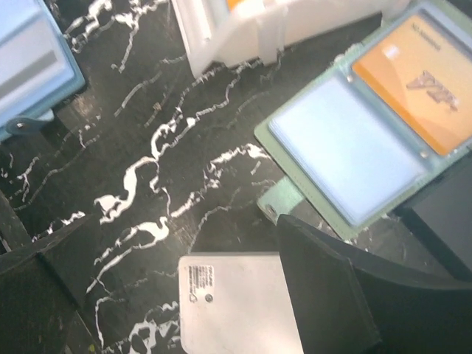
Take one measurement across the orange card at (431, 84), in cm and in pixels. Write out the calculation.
Actual size ≈ 5.6 cm
Edge pixels: (400, 116), (463, 53)
Apparent size = √((463 − 400)² + (116 − 53)²) = 89 px
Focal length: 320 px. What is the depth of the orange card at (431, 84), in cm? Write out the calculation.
Depth = focal length × actual size ÷ apparent size = 320 × 5.6 ÷ 89 = 20.1 cm
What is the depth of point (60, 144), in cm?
28.5
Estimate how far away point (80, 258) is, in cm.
12.4
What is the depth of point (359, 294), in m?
0.077
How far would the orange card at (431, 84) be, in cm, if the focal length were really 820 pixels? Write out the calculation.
Depth = focal length × actual size ÷ apparent size = 820 × 5.6 ÷ 89 = 51.6 cm
